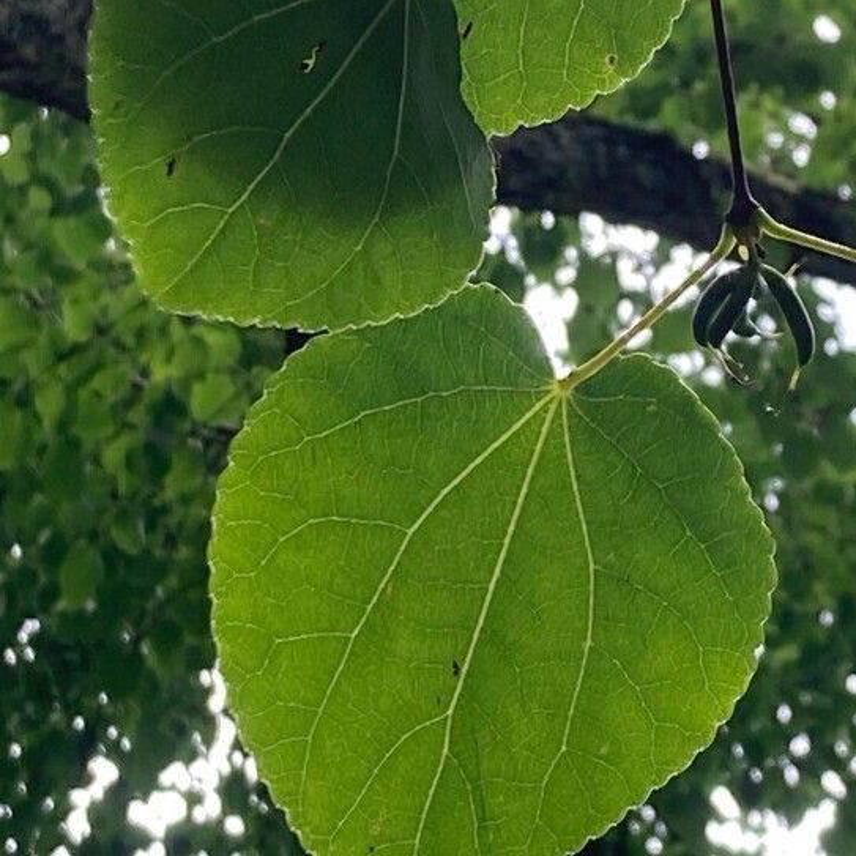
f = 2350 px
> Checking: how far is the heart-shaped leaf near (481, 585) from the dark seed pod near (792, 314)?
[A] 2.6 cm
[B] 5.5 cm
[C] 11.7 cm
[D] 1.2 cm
B
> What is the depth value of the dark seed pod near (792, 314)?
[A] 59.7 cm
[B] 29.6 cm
B
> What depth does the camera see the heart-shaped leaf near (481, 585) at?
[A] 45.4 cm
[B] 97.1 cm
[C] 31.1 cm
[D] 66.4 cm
C
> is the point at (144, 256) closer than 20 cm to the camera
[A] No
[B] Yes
A
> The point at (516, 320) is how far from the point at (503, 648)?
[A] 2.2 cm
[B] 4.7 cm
B
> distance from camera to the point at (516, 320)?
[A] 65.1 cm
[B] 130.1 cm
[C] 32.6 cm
C
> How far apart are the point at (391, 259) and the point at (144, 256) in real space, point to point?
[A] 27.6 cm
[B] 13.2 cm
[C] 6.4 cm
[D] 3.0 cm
D
